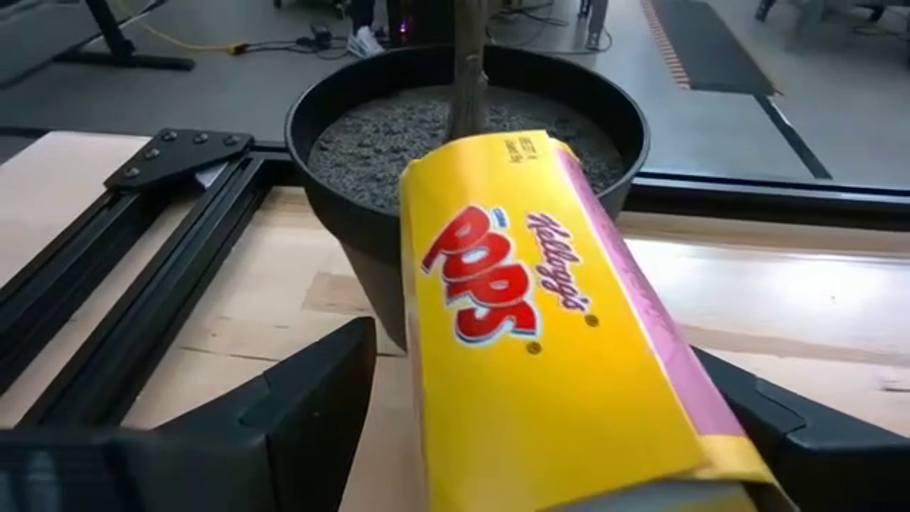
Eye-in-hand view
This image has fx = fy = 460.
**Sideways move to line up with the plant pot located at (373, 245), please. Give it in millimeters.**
The arm's lateral step to align the jaws with the plant pot located at (373, 245) is 35 mm left.

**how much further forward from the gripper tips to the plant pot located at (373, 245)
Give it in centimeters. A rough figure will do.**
Only counting the approach direction, the plant pot located at (373, 245) is forward of the fingertip plane by 3 cm.

